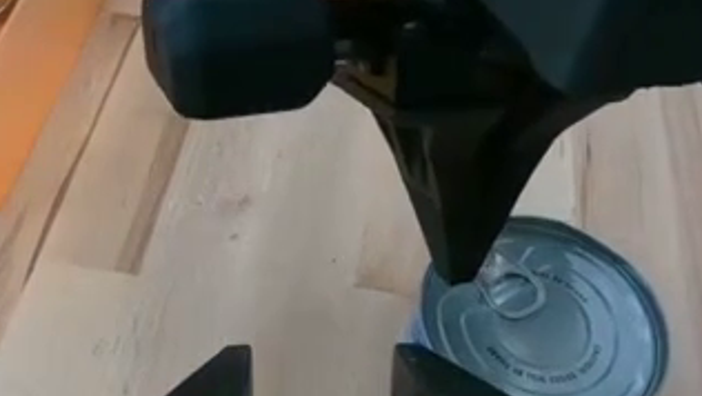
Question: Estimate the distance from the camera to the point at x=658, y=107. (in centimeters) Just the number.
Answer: 37.3

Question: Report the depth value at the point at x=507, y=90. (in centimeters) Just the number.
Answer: 20.9

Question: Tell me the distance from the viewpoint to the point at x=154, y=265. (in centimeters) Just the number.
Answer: 28.7

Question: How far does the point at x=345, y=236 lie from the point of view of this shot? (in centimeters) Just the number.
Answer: 30.7

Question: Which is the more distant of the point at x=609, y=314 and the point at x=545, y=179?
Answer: point at x=545, y=179

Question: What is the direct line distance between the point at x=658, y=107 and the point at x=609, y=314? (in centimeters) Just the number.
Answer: 15.0

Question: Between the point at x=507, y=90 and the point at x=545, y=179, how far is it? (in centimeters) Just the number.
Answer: 13.7

